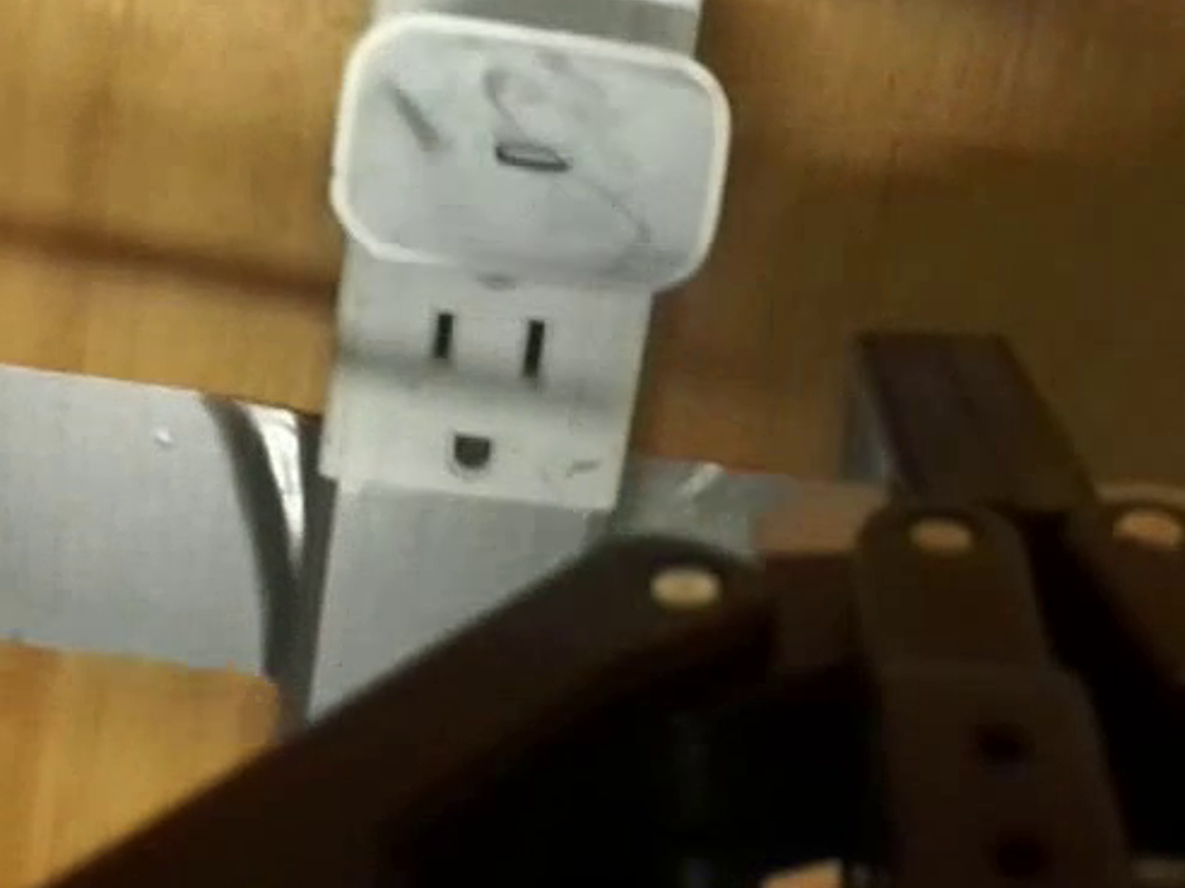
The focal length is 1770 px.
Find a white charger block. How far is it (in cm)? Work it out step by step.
Location: (526, 157)
Edge pixels: (337, 126), (721, 183)
Apparent span = √((721 − 337)² + (183 − 126)²) = 388 px
True span ≈ 4.2 cm
Distance from the camera = focal length × true span / apparent span = 1770 × 4.2 / 388 = 19.2 cm
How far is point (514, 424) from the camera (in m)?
0.249
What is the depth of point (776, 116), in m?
0.268
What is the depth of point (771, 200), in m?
0.271
